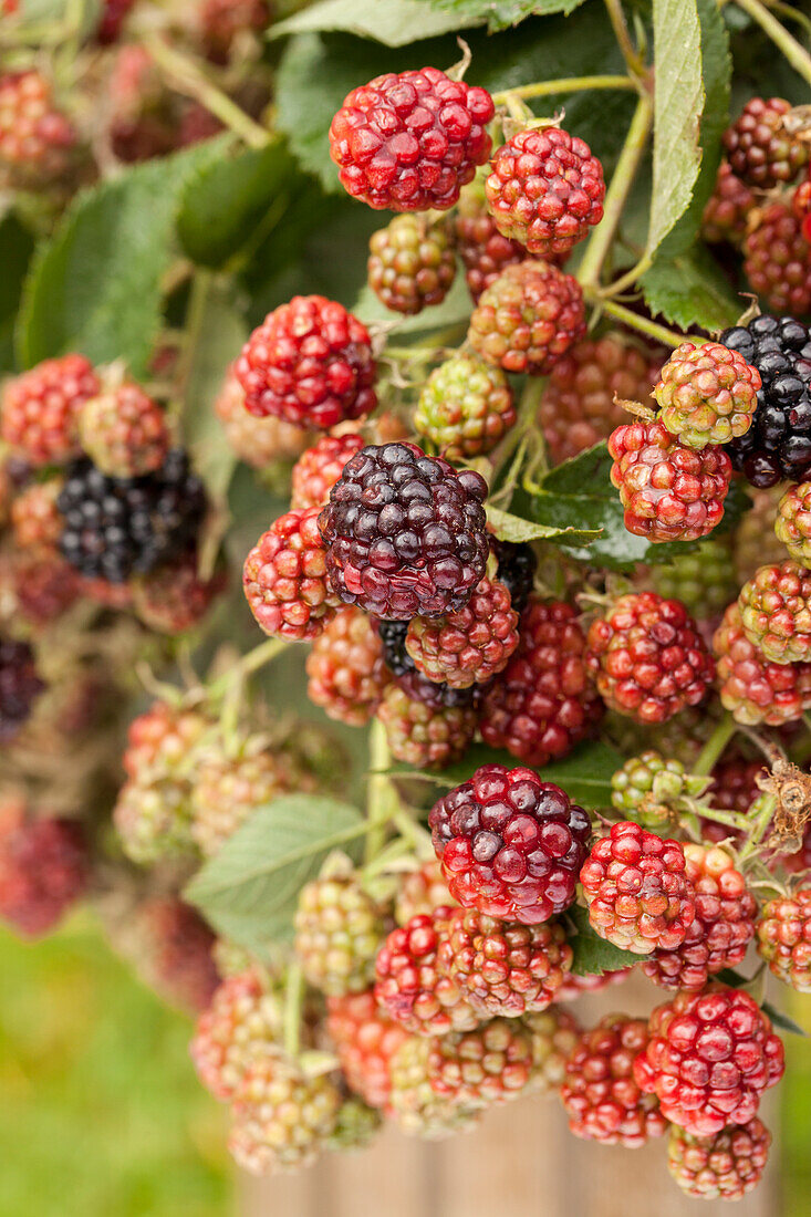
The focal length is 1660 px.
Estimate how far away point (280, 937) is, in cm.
27.1
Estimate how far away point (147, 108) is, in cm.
32.3
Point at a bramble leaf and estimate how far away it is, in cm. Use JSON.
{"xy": [270, 865], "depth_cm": 26.5}
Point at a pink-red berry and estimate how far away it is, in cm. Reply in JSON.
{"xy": [411, 141], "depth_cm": 20.8}
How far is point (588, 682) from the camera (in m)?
0.228
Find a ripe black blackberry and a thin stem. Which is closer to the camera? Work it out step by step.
Ripe black blackberry: at (404, 533), depth ≈ 19.8 cm
Thin stem: at (616, 193), depth ≈ 23.3 cm
Comparison: 19.8 < 23.3
Closer: ripe black blackberry
